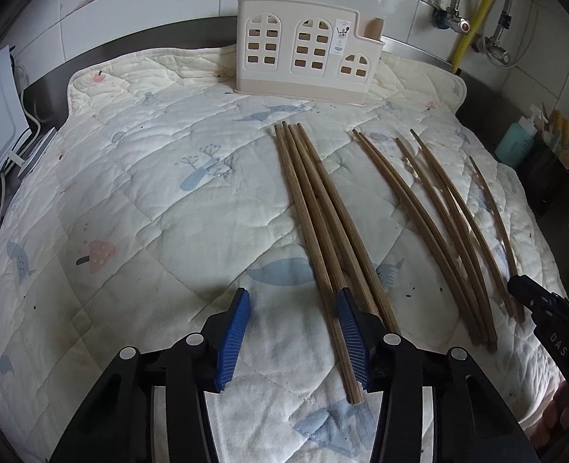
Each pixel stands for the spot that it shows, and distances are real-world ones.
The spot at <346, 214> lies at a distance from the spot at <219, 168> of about 108 millimetres.
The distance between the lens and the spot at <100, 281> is 118 millimetres.
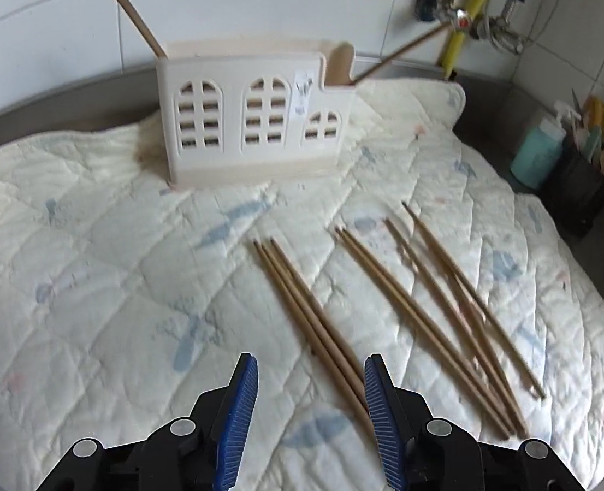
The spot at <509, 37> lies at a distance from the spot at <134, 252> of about 564 millimetres.
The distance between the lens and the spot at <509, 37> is 363 millimetres.
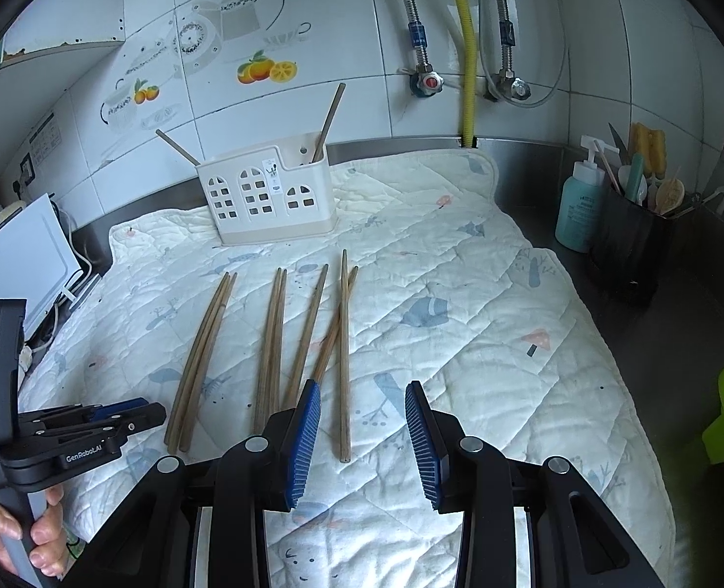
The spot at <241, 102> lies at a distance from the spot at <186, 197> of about 200 millimetres.
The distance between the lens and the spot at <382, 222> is 431 millimetres.
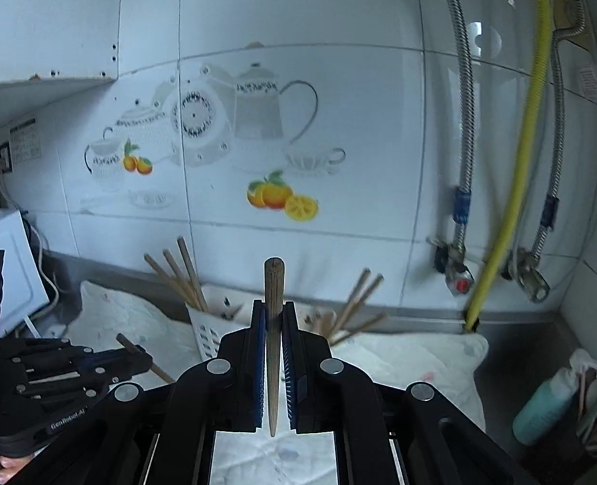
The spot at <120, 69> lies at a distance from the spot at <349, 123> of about 372 millimetres.
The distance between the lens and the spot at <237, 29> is 310 millimetres.
